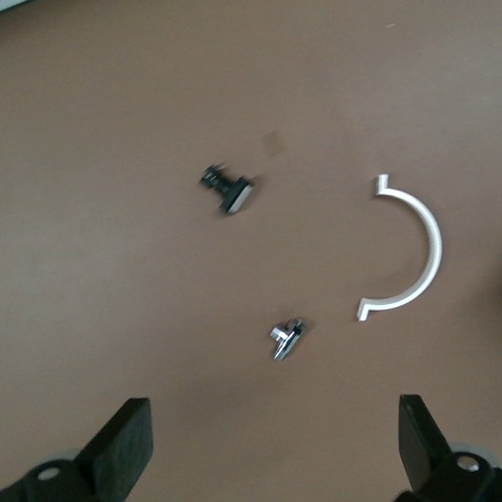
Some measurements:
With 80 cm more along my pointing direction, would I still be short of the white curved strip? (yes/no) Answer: no
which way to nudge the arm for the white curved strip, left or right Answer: right
